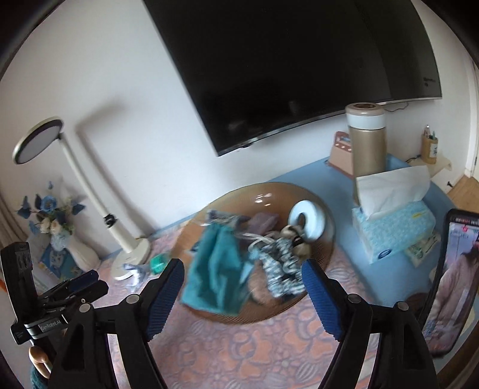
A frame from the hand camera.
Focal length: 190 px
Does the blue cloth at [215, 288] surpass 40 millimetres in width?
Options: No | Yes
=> Yes
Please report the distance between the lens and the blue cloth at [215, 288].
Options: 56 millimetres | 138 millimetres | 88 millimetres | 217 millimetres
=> 217 millimetres
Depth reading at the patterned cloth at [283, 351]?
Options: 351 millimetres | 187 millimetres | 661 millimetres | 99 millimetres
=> 187 millimetres
